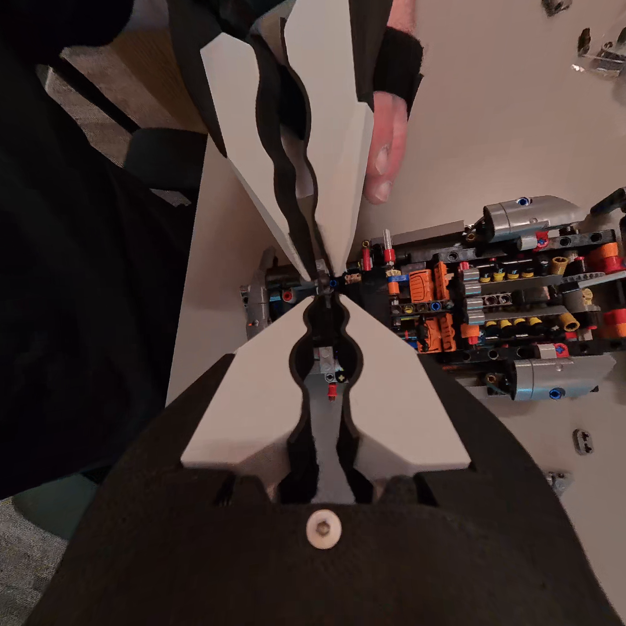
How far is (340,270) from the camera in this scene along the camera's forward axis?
0.132 meters

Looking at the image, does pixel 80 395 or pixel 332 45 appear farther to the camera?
pixel 80 395

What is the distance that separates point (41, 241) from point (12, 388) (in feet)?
0.334

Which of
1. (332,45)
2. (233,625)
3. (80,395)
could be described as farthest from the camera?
(80,395)

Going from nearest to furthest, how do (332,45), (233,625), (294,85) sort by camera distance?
(233,625), (332,45), (294,85)

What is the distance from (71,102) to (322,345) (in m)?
1.975

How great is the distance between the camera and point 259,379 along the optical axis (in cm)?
8.4

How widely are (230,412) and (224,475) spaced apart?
0.016 metres

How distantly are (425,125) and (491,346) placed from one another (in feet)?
0.590

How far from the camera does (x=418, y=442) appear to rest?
6.5 centimetres

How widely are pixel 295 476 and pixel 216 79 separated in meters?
0.242

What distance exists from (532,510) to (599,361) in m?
0.142

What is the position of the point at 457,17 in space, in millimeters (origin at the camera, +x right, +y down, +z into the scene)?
(117, -235, 242)

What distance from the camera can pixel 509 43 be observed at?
22.8cm

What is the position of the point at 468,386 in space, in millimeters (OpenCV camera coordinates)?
(110, 52, 200)

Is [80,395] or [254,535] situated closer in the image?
[254,535]

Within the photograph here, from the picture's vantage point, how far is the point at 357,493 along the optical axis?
0.689 feet

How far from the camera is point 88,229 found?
24.6cm

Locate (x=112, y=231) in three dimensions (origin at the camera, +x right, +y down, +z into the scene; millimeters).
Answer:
(-169, -68, 264)

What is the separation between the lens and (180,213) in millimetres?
397

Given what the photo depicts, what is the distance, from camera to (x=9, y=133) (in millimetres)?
212

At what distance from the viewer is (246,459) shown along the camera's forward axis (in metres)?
0.063

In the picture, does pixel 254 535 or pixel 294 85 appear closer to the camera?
pixel 254 535
